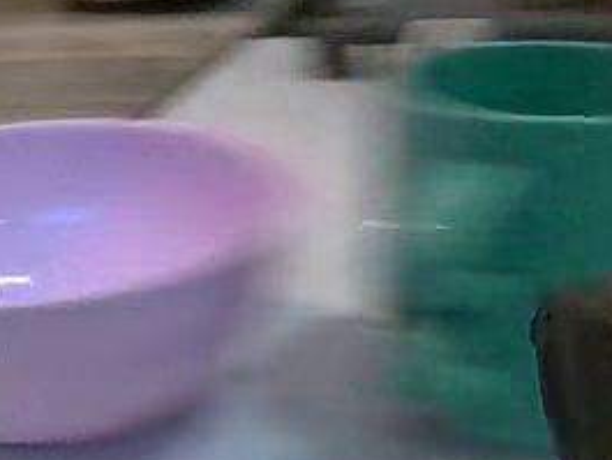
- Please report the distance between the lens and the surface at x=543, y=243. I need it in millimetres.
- The camera is 215 millimetres from the surface at x=543, y=243.
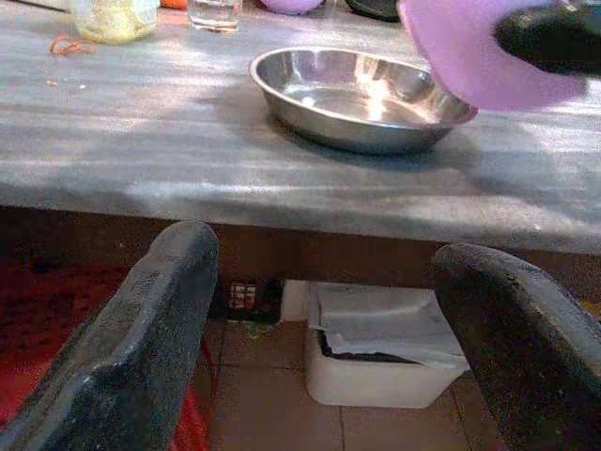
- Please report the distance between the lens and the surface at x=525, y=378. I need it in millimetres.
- The camera is 68 millimetres from the surface at x=525, y=378.
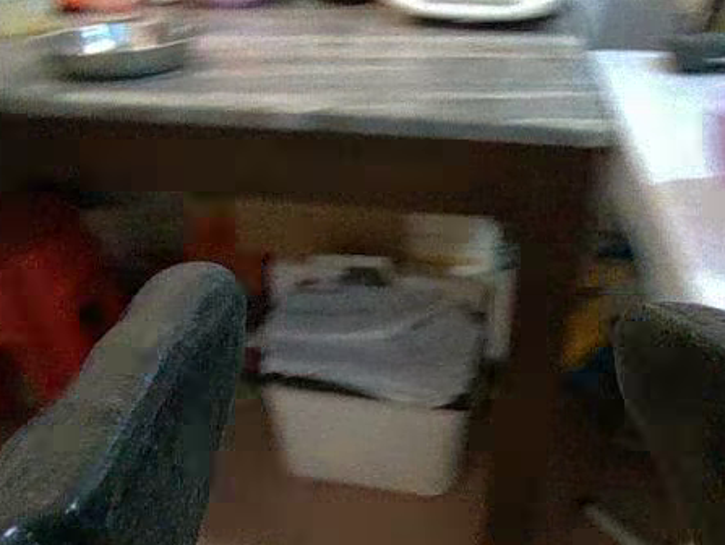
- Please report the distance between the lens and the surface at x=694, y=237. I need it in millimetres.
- The camera is 336 millimetres from the surface at x=694, y=237.
